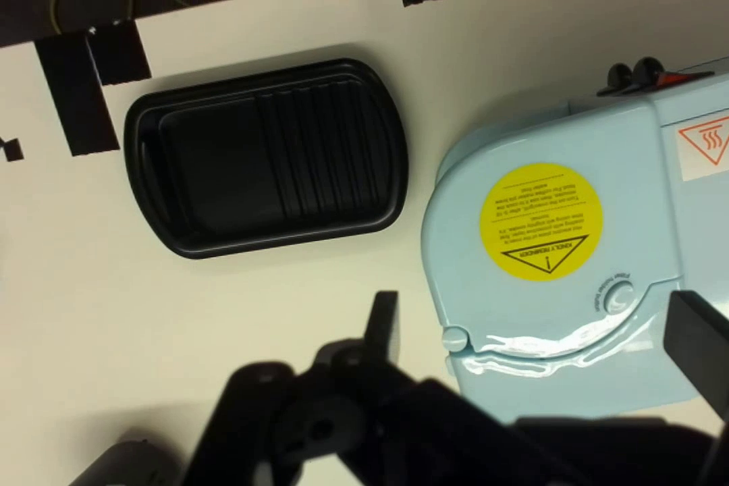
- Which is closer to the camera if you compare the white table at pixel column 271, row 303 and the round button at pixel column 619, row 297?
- The round button, it seems.
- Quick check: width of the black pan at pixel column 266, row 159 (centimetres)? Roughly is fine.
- 16 centimetres wide.
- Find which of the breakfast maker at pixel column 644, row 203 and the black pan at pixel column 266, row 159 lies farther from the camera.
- I think the black pan.
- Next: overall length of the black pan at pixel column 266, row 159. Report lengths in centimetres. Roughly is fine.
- Somewhere around 27 centimetres.
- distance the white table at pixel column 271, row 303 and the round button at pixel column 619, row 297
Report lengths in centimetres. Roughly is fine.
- They're about 37 centimetres apart.
